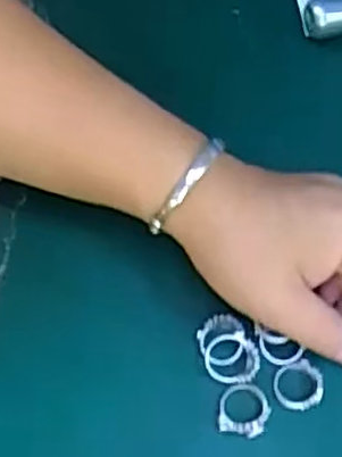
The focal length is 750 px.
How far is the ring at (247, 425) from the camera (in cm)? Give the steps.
Opposite edges: (247, 383), (247, 438)
Real size ≈ 2.4 cm
Size in the image = 438 − 383 = 55 px
Depth = focal length × real size ÷ size in the image = 750 × 2.4 ÷ 55 = 32.7 cm
